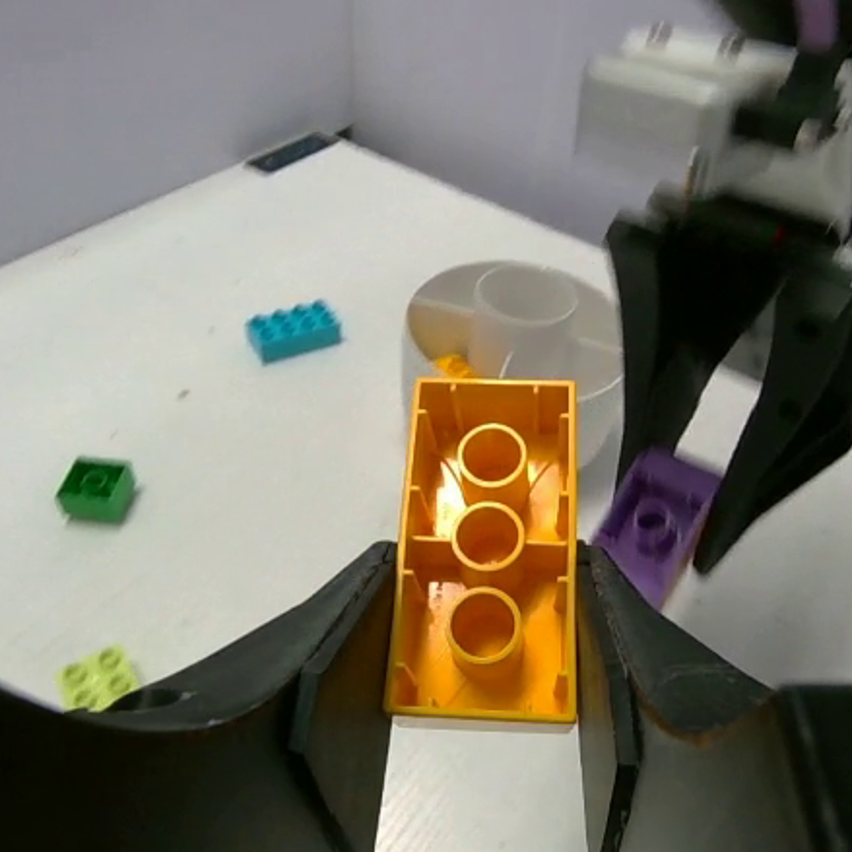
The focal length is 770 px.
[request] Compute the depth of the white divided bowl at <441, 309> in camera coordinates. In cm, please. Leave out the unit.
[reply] 49.1
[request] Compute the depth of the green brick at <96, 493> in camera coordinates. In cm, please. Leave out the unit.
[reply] 44.7
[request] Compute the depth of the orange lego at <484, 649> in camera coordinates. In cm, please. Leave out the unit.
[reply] 13.7
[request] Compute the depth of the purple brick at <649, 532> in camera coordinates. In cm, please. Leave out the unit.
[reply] 27.9
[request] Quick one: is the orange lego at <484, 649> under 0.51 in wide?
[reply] nope
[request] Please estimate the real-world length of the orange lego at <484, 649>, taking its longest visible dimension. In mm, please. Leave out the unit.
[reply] 63
